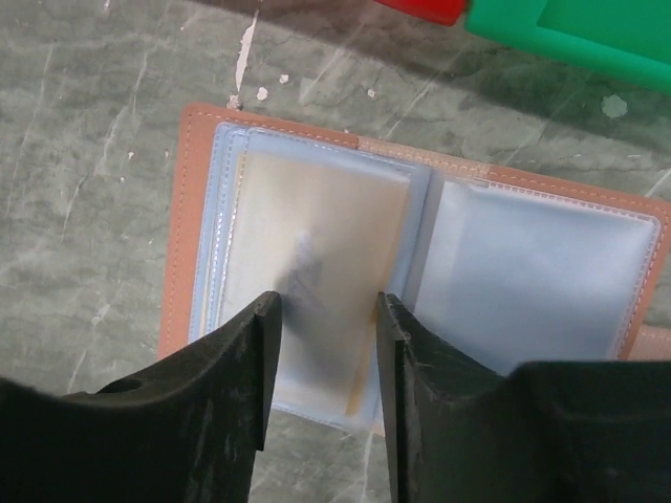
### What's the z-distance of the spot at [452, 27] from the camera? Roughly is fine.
139 millimeters.

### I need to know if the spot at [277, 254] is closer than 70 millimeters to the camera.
No.

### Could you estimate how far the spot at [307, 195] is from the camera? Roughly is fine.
149 millimeters.

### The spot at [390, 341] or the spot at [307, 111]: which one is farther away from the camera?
The spot at [307, 111].

